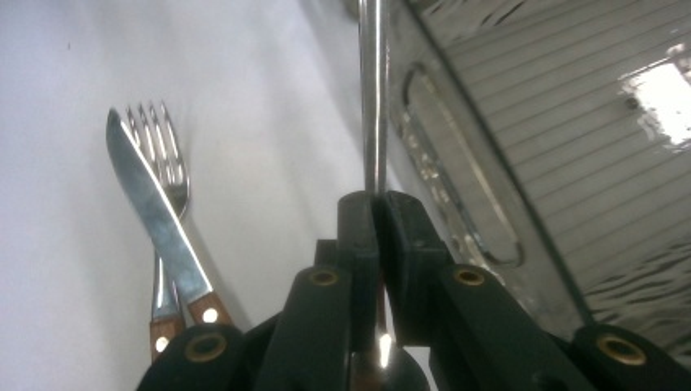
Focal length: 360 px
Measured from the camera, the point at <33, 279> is 0.171 m away.
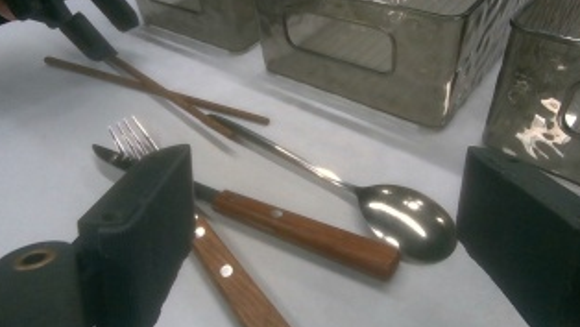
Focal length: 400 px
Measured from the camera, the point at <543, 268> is 0.075 m away.
